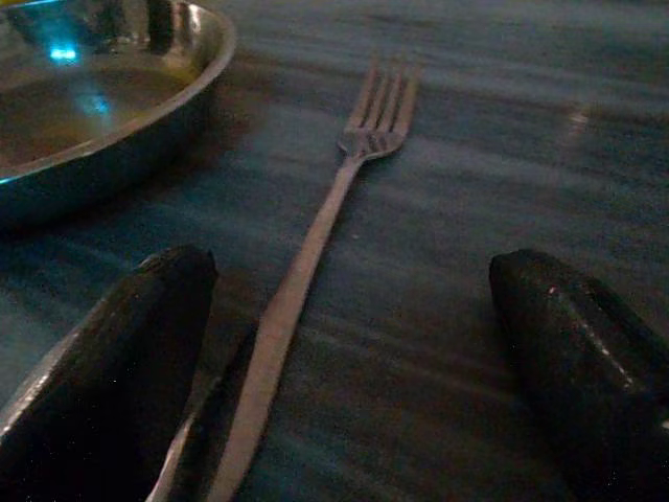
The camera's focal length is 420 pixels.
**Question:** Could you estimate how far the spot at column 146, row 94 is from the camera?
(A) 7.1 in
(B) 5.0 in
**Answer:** A

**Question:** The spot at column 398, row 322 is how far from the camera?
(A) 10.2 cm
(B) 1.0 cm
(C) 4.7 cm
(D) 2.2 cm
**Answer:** A

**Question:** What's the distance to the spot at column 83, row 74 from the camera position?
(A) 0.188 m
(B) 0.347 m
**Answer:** A

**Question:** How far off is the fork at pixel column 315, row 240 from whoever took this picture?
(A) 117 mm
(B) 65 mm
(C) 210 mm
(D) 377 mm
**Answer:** A

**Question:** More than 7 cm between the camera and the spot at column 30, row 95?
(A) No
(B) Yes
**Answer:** B

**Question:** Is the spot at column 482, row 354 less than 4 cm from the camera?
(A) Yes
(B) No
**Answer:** B

